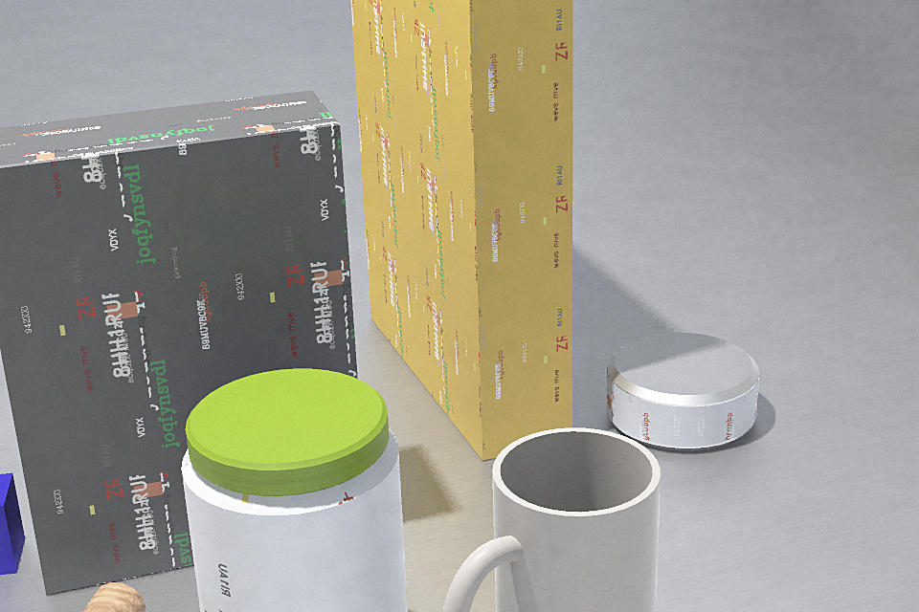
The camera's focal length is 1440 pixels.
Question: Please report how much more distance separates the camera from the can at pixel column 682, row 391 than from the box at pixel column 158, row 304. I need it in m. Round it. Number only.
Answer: 0.13

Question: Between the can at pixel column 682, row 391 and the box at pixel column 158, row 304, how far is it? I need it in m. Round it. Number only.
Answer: 0.29

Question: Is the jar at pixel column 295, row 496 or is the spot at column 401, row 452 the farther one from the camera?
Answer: spot at column 401, row 452

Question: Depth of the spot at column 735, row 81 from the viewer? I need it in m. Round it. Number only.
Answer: 1.43

